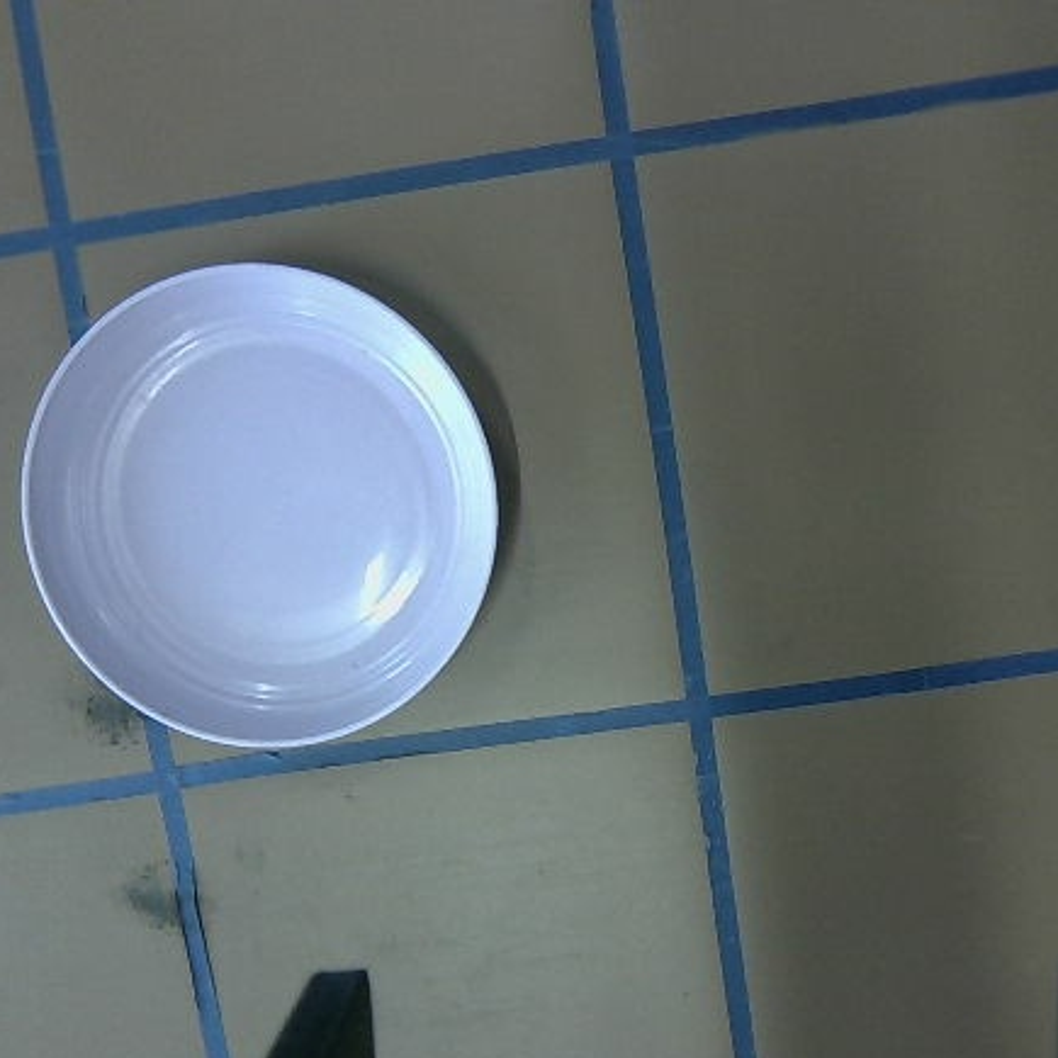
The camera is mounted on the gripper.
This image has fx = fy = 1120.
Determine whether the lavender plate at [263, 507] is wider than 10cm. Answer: Yes.
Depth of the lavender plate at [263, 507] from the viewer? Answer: The camera is 48.8cm from the lavender plate at [263, 507].
